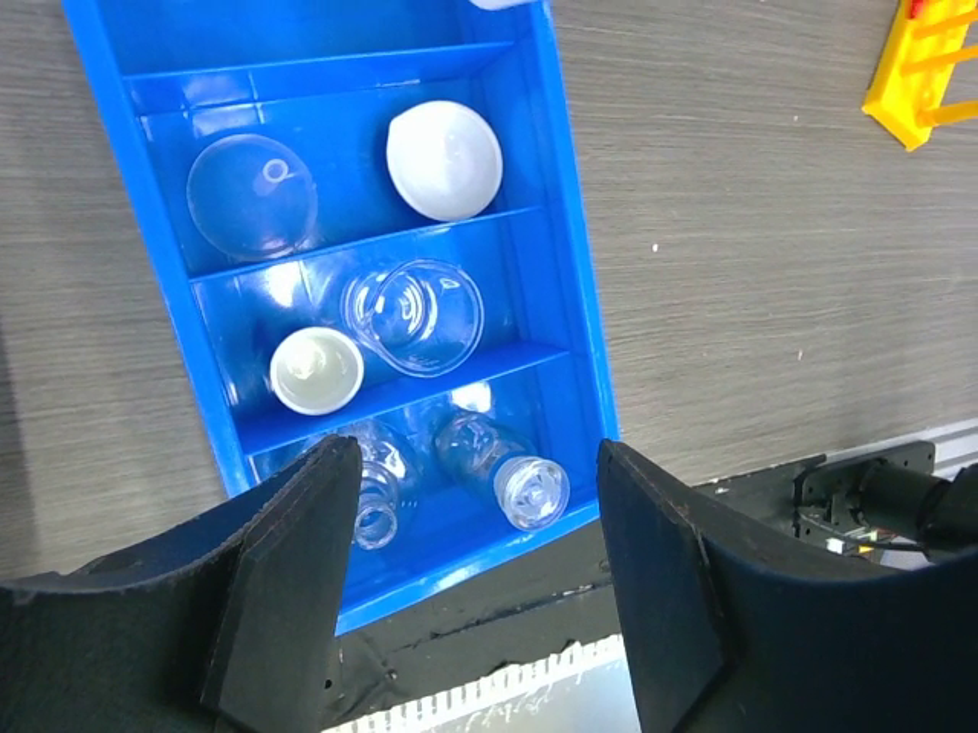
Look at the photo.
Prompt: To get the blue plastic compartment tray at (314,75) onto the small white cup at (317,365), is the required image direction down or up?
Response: down

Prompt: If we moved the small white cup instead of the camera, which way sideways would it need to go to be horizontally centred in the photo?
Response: right

